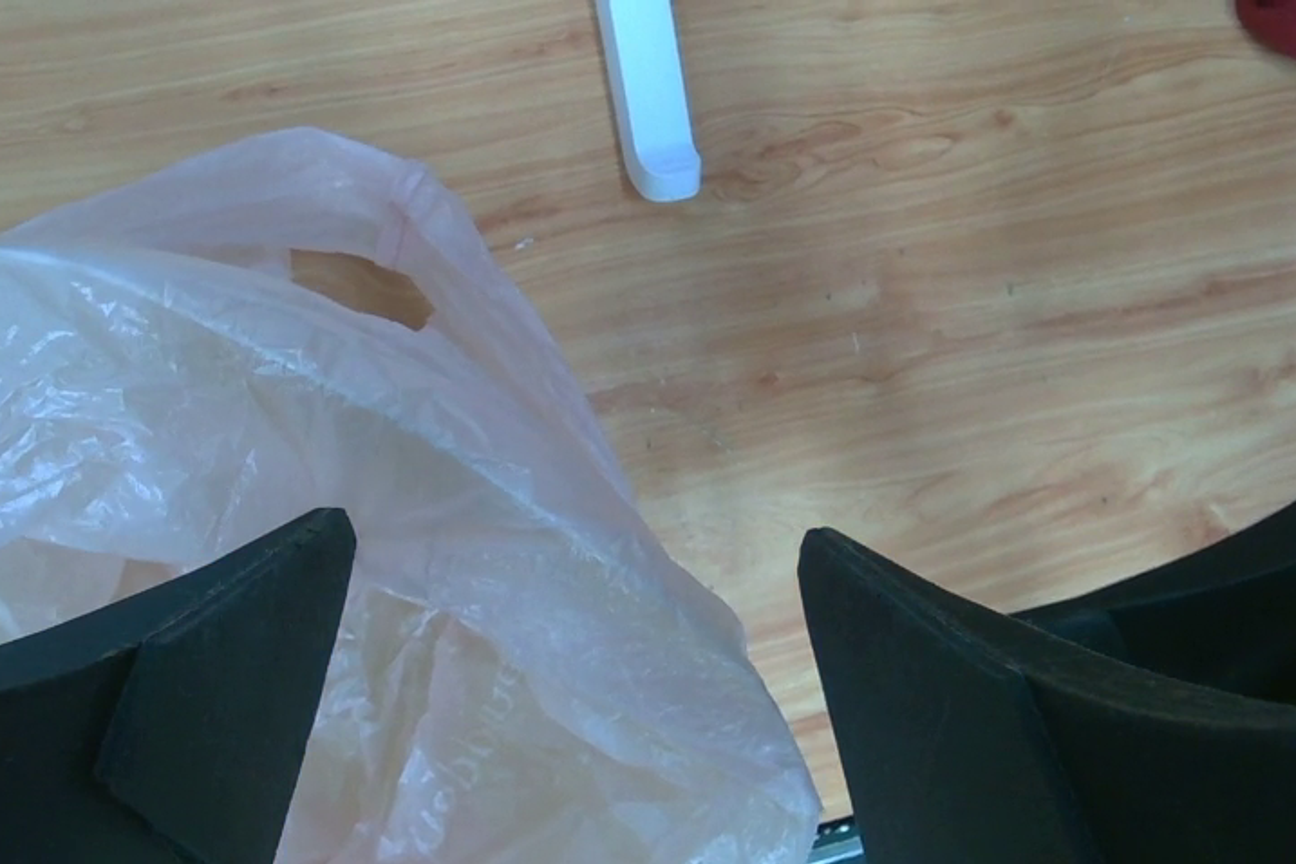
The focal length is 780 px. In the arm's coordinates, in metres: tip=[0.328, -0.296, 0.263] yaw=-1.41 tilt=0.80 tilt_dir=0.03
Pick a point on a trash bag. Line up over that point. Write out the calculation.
Trash bag: at (6, 425)
Spot straight below the gripper: (512, 435)
Error right in the picture: about -0.144 m
Error up in the picture: about 0.014 m
Picture right, in the arm's axes = (cos(yaw), sin(yaw)) = (cos(-1.41), sin(-1.41)) = (0.160, -0.987)
Picture up, in the arm's axes = (-sin(yaw), cos(yaw)) = (0.987, 0.160)
Move = error right * picture right + error up * picture up = -0.144 * (0.160, -0.987) + 0.014 * (0.987, 0.160) = (-0.009, 0.144) m
New position = tip + move = (0.328, -0.296) + (-0.009, 0.144) = (0.319, -0.152) m
Distance to move = sqrt((-0.009)^2 + 0.144^2) = 0.144 m
Lined up before moving (within 0.02 m)? 0.144 >= 0.02, so no
